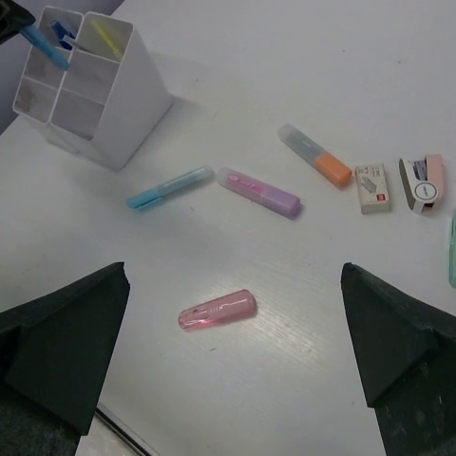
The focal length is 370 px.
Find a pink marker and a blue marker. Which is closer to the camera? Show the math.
Pink marker: pixel (218, 310), depth ≈ 39.8 cm
Blue marker: pixel (170, 187), depth ≈ 48.4 cm
Comparison: 39.8 < 48.4
Closer to the camera: pink marker
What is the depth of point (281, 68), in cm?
55.1
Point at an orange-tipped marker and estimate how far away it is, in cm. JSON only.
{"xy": [315, 154], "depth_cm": 44.8}
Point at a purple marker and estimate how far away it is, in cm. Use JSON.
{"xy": [260, 191], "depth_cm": 44.4}
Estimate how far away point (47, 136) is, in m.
0.58
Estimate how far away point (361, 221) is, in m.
0.41
